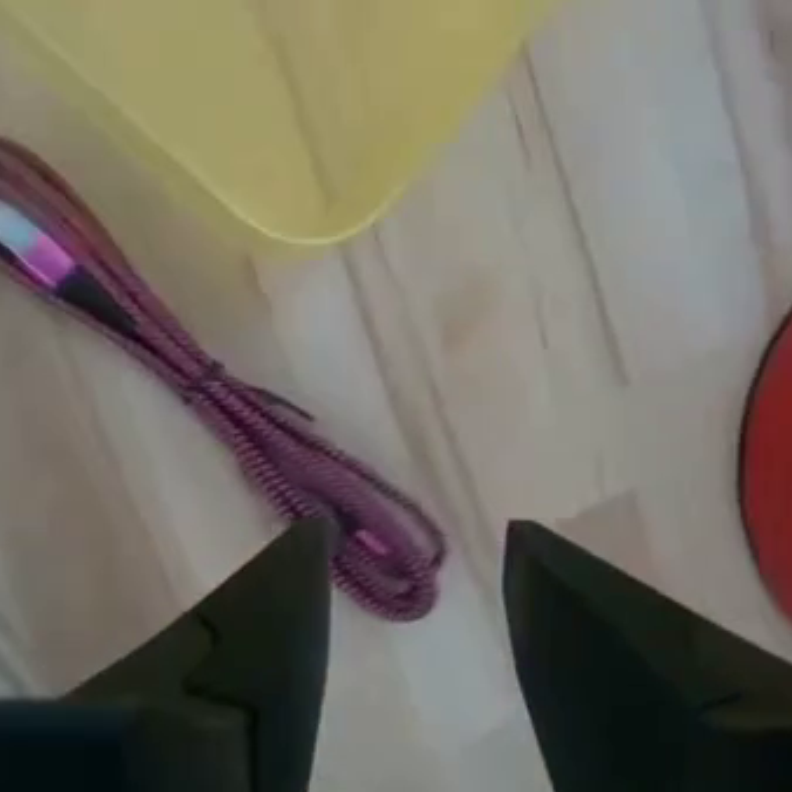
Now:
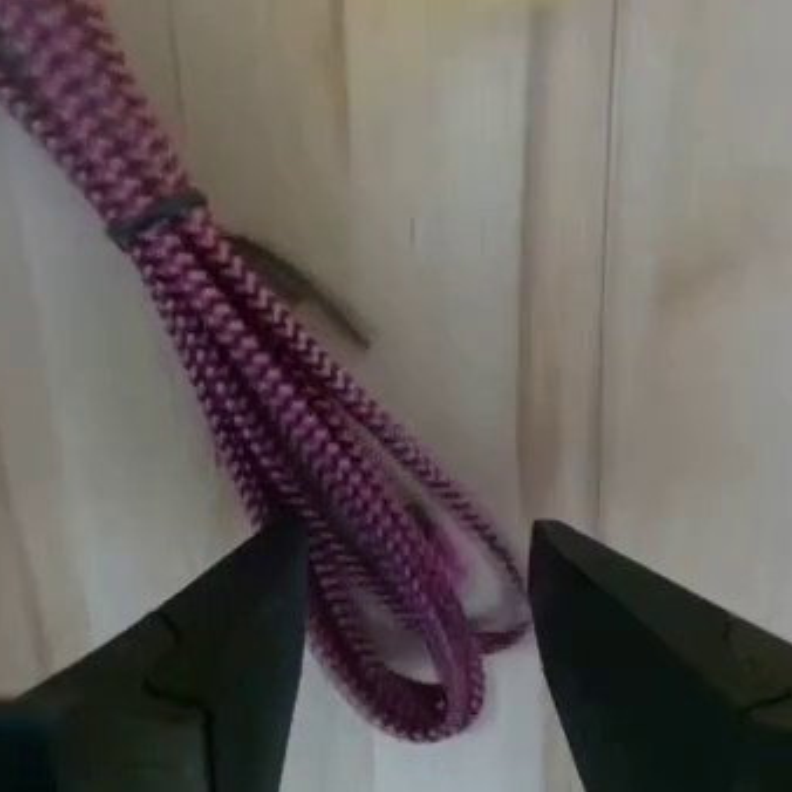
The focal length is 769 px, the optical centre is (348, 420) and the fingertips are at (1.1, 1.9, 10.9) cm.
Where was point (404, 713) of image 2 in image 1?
[387, 604]
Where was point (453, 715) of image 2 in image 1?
[420, 606]
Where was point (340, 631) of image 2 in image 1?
[348, 572]
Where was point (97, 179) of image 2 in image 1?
[177, 368]
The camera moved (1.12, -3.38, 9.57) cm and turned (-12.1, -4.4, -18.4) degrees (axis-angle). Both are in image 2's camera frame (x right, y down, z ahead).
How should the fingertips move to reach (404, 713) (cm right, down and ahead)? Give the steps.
In image 1: (387, 604)
Lens distortion: small
Without the rotation = (387, 604) rotated by (12.1, 4.4, 18.4) degrees = (411, 453)
Disparity in y = 453 − 713 = -260 px
Pixels from centre = 453 − 420 = 33 px
Depth = (focal length × move down − pixels from centre × move ahead) ÷ disparity = (769 × (-3.38) − 33 × 9.57) ÷ (-260) = (-2599.22 − 315.81) ÷ (-260) = -2915.03 ÷ (-260) = 11.2 cm
Right of the camera = (x − centre x) × depth ÷ focal length = (404 − 348) × 11.2 ÷ 769 = 0.8 cm
Down from the camera = (y − centre y) × depth ÷ focal length = (713 − 420) × 11.2 ÷ 769 = 4.3 cm
Offset = (right, down, depth) − fingertips = (0.8, 4.3, 11.2) − (1.1, 1.9, 10.9) = (-0.3, 2.4, 0.3) cm
Would closing now pinch that exact spot? no
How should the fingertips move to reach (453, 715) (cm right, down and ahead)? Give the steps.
In image 1: (420, 606)
Lens distortion: small
Without the rotation = (420, 606) rotated by (12.1, 4.4, 18.4) degrees = (440, 466)
Disparity in y = 466 − 715 = -249 px
Pixels from centre = 466 − 420 = 46 px
Depth = (focal length × move down − pixels from centre × move ahead) ÷ disparity = (769 × (-3.38) − 46 × 9.57) ÷ (-249) = (-2599.22 − 440.22) ÷ (-249) = -3039.44 ÷ (-249) = 12.2 cm
Right of the camera = (x − centre x) × depth ÷ focal length = (453 − 348) × 12.2 ÷ 769 = 1.7 cm
Down from the camera = (y − centre y) × depth ÷ focal length = (715 − 420) × 12.2 ÷ 769 = 4.7 cm
Offset = (right, down, depth) − fingertips = (1.7, 4.7, 12.2) − (1.1, 1.9, 10.9) = (0.6, 2.8, 1.3) cm
Would closing now pinch that exact spot? no
